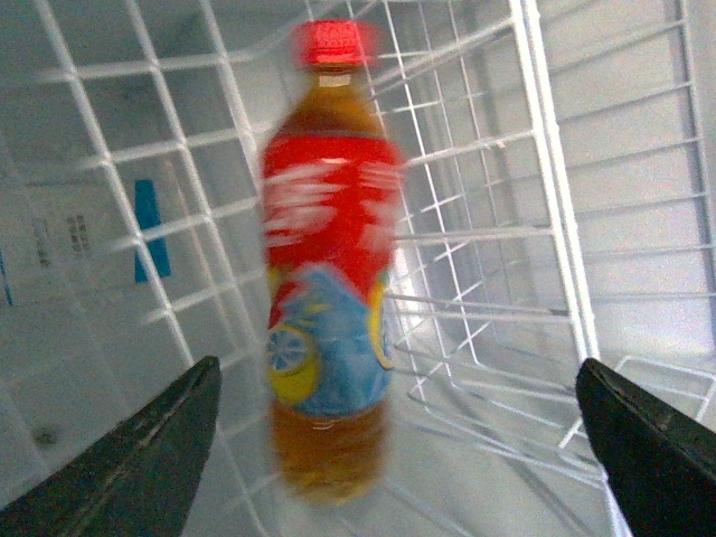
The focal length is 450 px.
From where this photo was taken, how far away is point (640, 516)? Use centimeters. 8.1 cm
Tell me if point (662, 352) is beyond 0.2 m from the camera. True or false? true
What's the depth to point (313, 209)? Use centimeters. 18.5 cm
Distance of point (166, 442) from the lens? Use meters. 0.077 m
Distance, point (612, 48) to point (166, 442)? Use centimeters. 39.8 cm
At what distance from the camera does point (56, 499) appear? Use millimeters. 62 mm
